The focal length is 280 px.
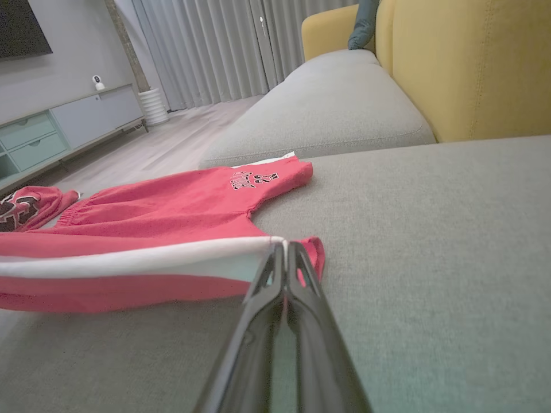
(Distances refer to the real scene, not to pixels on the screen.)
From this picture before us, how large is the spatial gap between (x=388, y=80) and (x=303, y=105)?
0.421 metres

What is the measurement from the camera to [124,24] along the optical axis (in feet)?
10.828

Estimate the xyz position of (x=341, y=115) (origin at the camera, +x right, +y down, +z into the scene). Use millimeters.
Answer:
(154, -211, 672)

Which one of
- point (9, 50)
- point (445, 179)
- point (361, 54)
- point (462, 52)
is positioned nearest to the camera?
point (445, 179)

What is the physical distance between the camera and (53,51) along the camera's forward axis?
258.1 cm

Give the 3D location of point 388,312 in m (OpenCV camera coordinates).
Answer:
(0.071, 0.066, 0.170)

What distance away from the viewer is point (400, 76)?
1121 mm

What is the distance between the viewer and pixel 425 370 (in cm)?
13.9

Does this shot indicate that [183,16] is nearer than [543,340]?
No

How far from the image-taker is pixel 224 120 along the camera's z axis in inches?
112.81

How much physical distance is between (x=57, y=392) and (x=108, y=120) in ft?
9.846

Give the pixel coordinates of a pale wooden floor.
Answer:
(168, 143)

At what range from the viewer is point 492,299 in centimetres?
16.2

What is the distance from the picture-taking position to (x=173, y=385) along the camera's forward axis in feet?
0.545

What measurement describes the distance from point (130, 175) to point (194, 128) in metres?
1.085

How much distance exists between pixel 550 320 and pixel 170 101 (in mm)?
4466

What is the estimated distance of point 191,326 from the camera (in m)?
0.197
